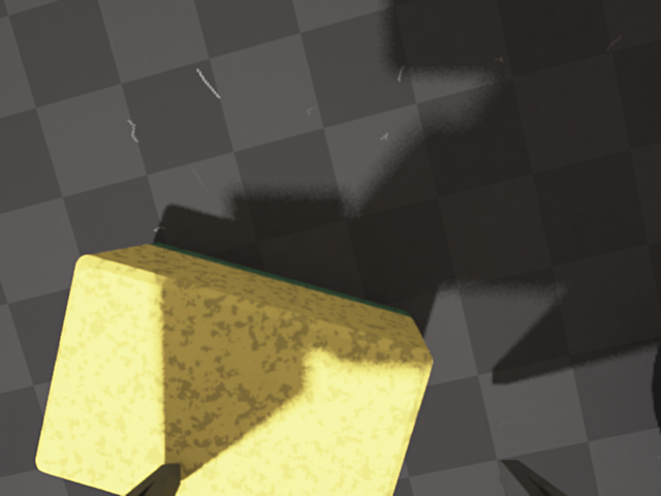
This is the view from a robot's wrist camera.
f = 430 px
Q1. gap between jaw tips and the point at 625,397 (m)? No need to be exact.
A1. ~0.10 m

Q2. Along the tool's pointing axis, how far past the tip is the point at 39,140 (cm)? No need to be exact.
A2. ~4 cm

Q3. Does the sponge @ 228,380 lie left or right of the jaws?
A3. Left

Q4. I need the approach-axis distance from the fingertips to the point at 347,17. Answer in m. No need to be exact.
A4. ~0.04 m

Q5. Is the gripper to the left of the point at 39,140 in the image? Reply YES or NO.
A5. NO

